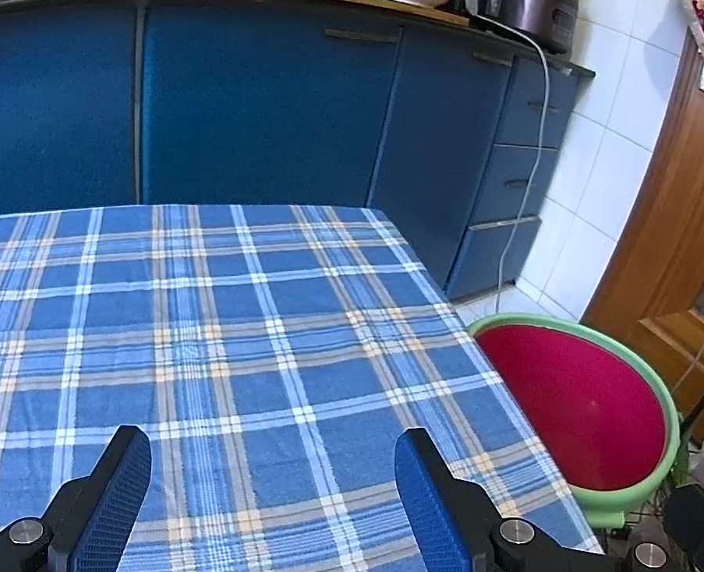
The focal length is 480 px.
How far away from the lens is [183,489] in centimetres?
23.6

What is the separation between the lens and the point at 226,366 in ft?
1.06

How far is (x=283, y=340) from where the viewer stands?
0.35 meters

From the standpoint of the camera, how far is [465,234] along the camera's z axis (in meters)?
1.29

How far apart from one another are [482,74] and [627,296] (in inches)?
29.97

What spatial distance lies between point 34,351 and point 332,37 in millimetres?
660

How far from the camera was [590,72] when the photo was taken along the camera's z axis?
47.53 inches

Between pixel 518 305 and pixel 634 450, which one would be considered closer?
pixel 634 450

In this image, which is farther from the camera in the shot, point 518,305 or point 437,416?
point 518,305

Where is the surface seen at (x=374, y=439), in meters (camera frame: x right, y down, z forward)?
(0.016, 0.097, 0.294)

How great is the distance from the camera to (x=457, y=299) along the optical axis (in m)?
1.45

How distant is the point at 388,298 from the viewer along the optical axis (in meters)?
0.43

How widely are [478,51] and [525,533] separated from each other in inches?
41.22

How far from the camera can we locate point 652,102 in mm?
1105

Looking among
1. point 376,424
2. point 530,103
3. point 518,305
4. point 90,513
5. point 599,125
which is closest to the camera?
point 90,513

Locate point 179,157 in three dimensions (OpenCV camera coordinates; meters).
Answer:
(-0.257, -0.200, 0.680)

